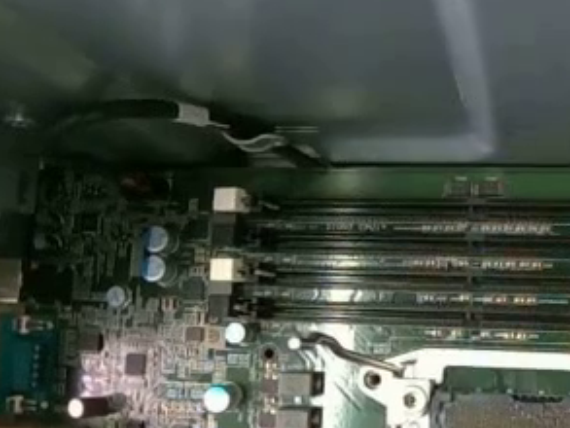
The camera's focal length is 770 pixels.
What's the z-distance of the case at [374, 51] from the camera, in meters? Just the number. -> 0.153
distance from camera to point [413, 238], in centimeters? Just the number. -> 22.9
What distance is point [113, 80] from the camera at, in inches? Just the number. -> 7.5
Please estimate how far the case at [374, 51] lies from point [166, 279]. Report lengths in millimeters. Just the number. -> 124
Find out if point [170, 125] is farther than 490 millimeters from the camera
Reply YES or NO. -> NO
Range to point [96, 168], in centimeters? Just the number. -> 26.0
